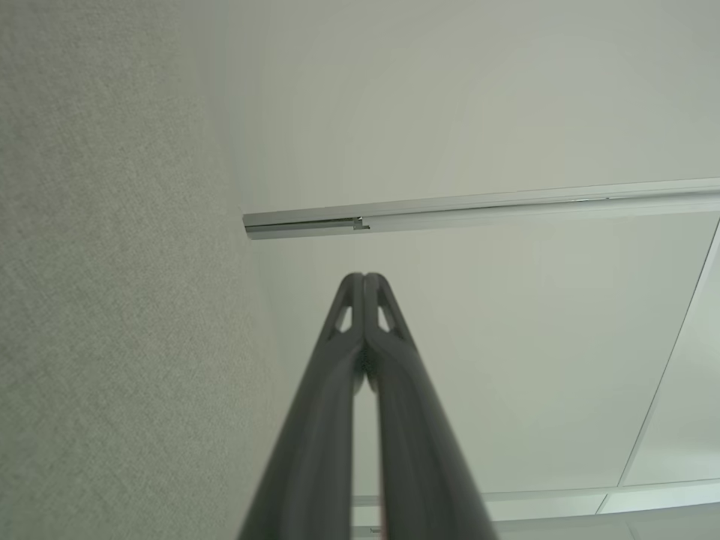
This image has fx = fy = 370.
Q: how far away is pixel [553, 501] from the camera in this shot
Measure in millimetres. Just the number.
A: 1321
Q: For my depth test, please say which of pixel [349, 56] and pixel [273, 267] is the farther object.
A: pixel [273, 267]
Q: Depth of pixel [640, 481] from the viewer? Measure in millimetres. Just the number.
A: 1242
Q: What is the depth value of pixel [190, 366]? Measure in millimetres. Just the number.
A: 293
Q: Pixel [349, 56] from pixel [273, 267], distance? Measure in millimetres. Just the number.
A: 475
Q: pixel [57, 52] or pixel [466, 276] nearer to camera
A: pixel [57, 52]
